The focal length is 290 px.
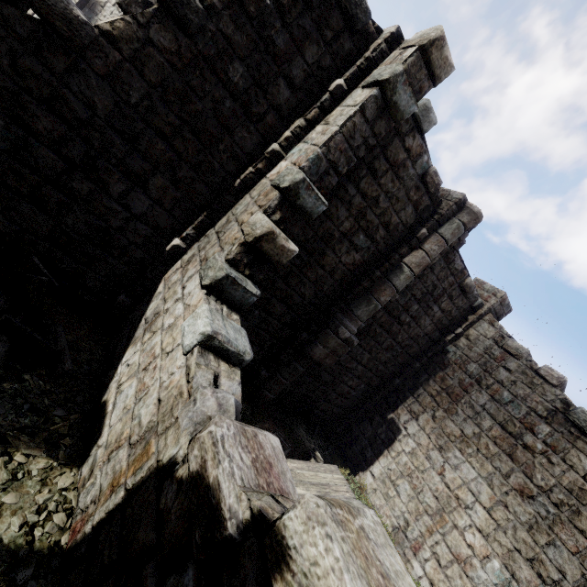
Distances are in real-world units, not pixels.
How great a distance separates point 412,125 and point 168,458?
7686mm

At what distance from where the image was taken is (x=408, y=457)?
9773 mm

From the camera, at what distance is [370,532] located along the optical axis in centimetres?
191

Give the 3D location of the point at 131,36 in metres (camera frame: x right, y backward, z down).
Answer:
(-2.44, -4.42, -3.88)

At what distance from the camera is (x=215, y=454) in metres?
2.36

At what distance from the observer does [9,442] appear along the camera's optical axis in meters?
3.31

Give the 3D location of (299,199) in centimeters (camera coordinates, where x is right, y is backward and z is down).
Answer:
(10, -493, -158)

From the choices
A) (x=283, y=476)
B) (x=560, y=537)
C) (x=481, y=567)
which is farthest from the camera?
(x=481, y=567)

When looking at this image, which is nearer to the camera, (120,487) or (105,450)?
(120,487)

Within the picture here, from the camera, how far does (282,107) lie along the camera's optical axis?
5.60m

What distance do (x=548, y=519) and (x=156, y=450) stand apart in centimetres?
964

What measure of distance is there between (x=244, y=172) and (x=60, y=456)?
5224mm

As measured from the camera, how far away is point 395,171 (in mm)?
7098

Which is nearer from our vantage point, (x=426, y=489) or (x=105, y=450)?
(x=105, y=450)

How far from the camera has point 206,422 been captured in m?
2.85

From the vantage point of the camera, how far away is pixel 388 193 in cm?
734

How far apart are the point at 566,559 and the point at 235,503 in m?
9.40

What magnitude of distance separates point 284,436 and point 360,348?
3695 mm

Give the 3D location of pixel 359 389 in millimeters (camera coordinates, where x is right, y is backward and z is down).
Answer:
(2477, -11086, 3620)

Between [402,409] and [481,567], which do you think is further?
[402,409]

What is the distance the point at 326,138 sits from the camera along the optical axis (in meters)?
5.00

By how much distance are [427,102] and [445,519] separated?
35.7 feet

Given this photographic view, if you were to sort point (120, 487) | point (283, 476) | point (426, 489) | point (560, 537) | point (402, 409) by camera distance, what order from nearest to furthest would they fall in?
point (283, 476), point (120, 487), point (560, 537), point (426, 489), point (402, 409)
